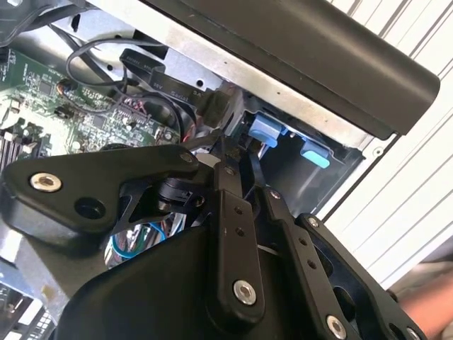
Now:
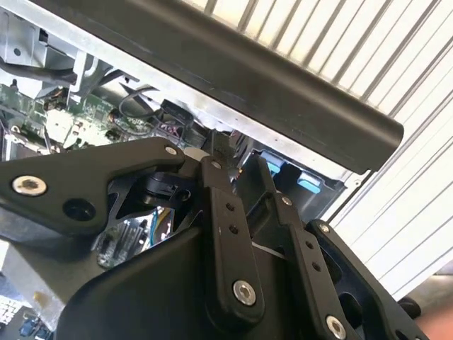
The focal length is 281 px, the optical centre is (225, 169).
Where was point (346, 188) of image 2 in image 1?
[364, 158]
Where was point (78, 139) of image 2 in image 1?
[21, 119]
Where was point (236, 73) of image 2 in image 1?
out of view
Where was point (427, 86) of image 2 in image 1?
[422, 57]
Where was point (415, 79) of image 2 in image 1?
[411, 49]
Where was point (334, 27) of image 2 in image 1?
out of view
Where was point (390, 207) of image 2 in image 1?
[379, 193]
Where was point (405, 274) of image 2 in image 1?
[391, 263]
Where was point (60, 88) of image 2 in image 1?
out of view
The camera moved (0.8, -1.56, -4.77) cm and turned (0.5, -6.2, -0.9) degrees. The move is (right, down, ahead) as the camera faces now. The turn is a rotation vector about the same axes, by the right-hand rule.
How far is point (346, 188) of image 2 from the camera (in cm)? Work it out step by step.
Same point in image 1: (364, 158)
Lens distortion: small
With the camera's turn undone = (364, 158) rotated by (-0.5, 6.2, 0.9) degrees = (404, 162)
Shift in x = 404 − 346 = 58 px
Pixels from centre = 404 − 225 = 179 px
Depth = (focal length × move right − pixels from centre × move ahead) ÷ shift = (281 × 0.8 − 179 × (-4.77)) ÷ 58 = (224.8 − (-853.83)) ÷ 58 = 1078.63 ÷ 58 = 18.6 cm
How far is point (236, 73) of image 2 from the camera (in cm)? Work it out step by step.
Same point in image 1: out of view, so can't triangulate
Depth ≈ 16.1 cm
